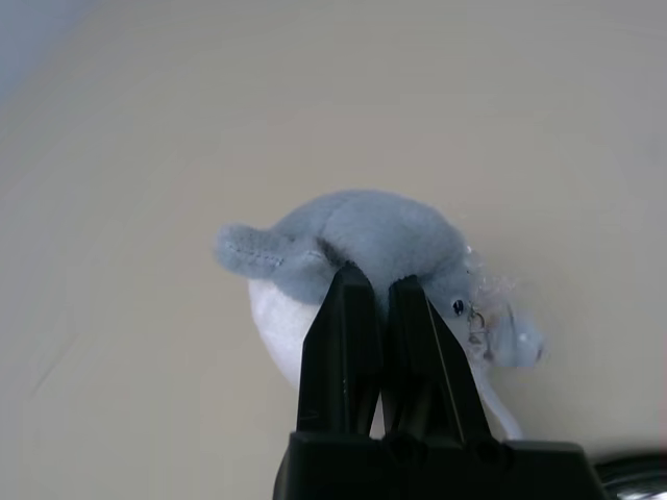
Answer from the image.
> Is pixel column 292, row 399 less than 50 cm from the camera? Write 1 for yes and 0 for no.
1
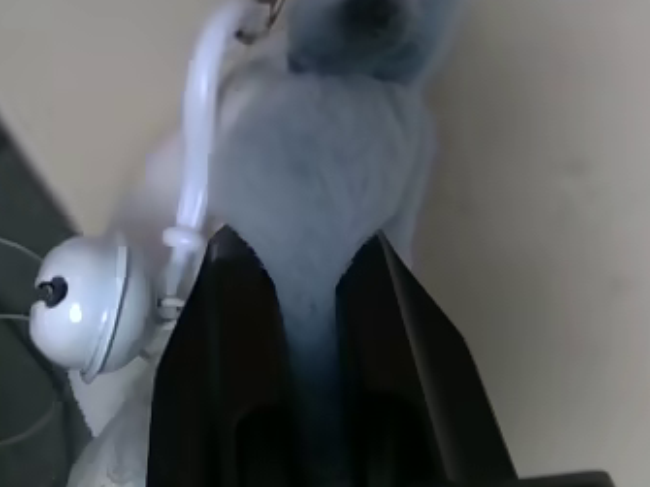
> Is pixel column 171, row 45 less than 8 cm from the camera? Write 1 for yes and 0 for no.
0
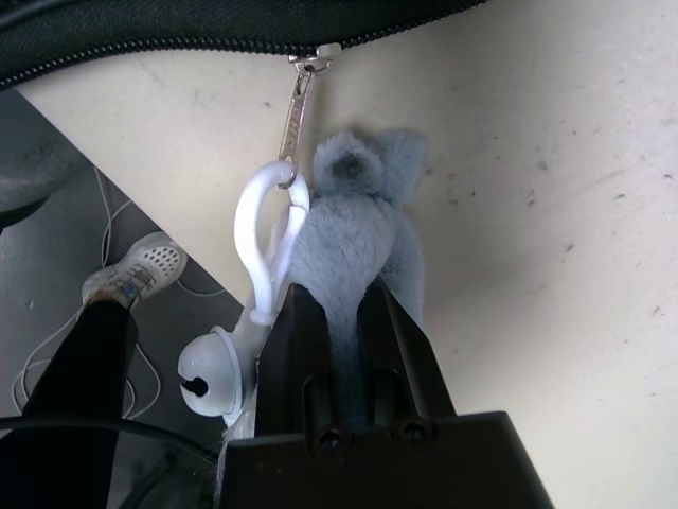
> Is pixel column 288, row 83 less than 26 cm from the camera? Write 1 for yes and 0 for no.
1
